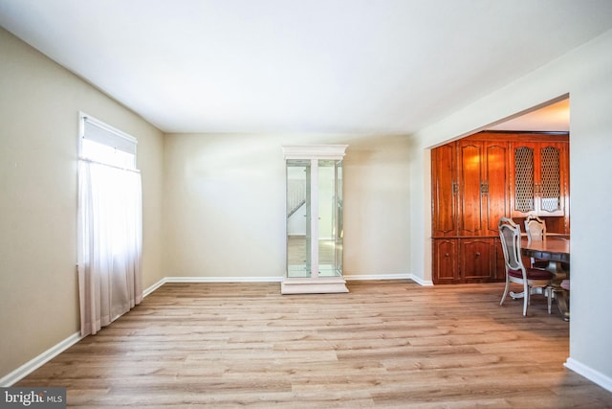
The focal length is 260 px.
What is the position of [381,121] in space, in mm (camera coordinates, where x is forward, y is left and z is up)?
(4008, -1148, 1272)

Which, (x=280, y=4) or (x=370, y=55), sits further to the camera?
(x=370, y=55)

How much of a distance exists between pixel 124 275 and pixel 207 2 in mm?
3120

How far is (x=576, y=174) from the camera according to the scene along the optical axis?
2.10m

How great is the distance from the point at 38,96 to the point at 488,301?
5.51 m

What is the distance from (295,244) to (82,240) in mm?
2736

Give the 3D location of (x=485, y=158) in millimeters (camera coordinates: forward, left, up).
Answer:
(4543, -3107, 795)

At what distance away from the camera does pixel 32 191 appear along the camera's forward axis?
84.0 inches

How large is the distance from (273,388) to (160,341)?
4.51 feet

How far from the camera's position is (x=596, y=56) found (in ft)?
6.42

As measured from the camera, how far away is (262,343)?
8.39 feet

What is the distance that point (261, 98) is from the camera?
10.2 feet

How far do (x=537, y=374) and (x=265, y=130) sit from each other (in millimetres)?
4395

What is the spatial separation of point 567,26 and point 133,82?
371 centimetres

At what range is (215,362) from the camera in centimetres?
224

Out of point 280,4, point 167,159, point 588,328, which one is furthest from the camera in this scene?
point 167,159

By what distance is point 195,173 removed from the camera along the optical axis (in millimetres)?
4629

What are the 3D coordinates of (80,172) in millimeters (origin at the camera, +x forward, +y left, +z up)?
(2613, 2245, 315)

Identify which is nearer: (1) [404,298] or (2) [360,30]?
(2) [360,30]

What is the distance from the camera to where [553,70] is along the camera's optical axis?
2.25 metres

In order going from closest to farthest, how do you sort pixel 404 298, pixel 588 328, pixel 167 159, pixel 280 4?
1. pixel 280 4
2. pixel 588 328
3. pixel 404 298
4. pixel 167 159

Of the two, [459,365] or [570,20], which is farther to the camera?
[459,365]

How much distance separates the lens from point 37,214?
2.18 m
